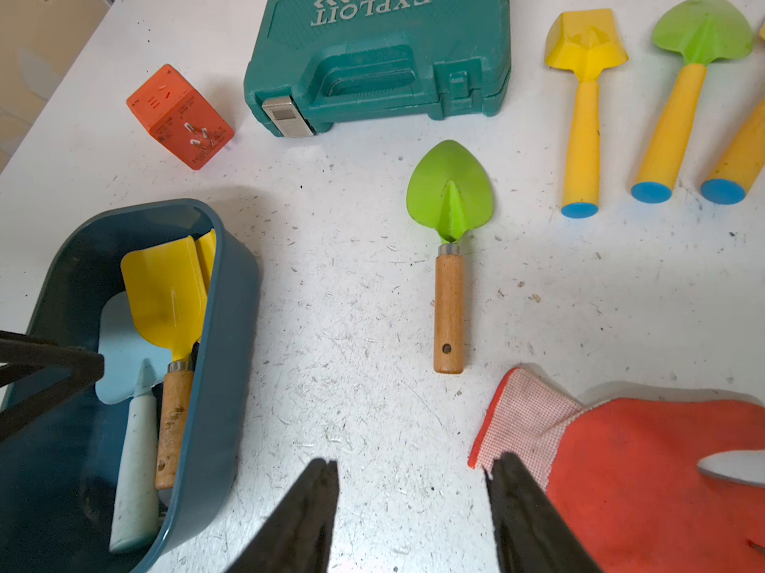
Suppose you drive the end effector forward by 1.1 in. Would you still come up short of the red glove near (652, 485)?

yes

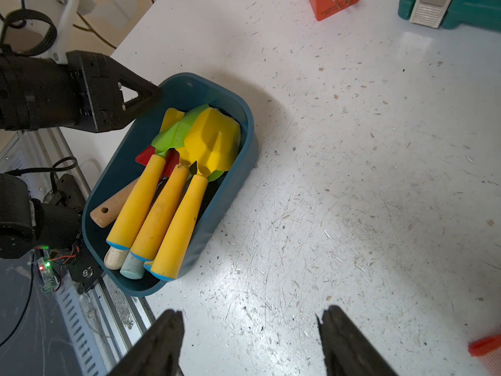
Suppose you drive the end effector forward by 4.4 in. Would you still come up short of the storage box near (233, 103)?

yes

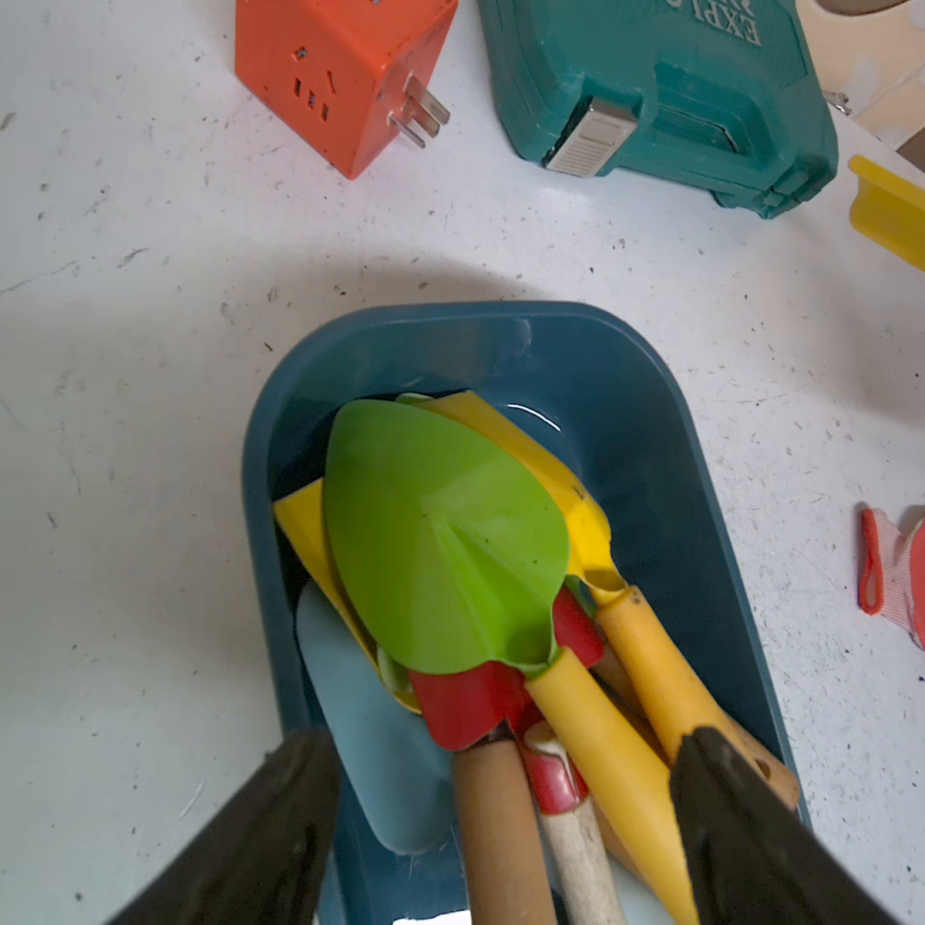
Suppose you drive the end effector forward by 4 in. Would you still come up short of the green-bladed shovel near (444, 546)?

no

